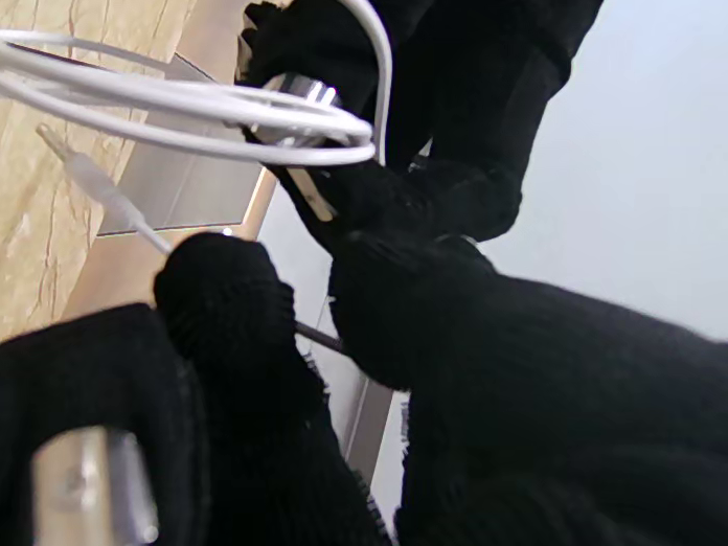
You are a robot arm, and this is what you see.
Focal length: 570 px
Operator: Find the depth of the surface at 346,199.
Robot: Approximately 10.8 centimetres.
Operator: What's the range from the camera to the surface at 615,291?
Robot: Approximately 65.8 centimetres.
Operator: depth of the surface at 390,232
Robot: Approximately 10.9 centimetres.
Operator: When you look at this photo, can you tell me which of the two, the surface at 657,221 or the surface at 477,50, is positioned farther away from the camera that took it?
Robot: The surface at 657,221.
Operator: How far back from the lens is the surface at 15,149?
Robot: Approximately 33.2 centimetres.
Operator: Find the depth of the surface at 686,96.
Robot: Approximately 73.5 centimetres.
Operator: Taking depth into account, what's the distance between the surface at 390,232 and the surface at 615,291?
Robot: Approximately 61.0 centimetres.
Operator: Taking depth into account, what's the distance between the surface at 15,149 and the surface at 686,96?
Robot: Approximately 74.2 centimetres.
